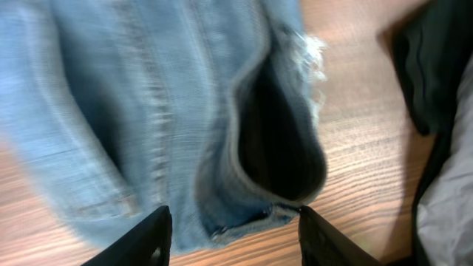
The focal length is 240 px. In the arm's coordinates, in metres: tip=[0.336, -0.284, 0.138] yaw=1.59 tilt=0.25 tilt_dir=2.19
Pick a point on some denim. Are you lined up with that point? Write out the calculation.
Denim: pixel (135, 77)
Going straight down, the gripper lands at: (208, 131)
Offset right in the picture ≈ -0.054 m
Offset up in the picture ≈ 0.044 m
Picture right, in the arm's axes = (cos(yaw), sin(yaw)) = (cos(1.59), sin(1.59)) = (-0.019, 1.000)
Picture up, in the arm's axes = (-sin(yaw), cos(yaw)) = (-1.000, -0.019)
Move = offset right · picture right + offset up · picture up = -0.054 · (-0.019, 1.000) + 0.044 · (-1.000, -0.019) = (-0.043, -0.055) m
New position = tip + move = (0.336, -0.284) + (-0.043, -0.055) = (0.293, -0.339) m
Distance to move = √((-0.043)² + (-0.055)²) = 0.070 m
Lined up (within 0.02 m)? 0.070 ≥ 0.02, so no
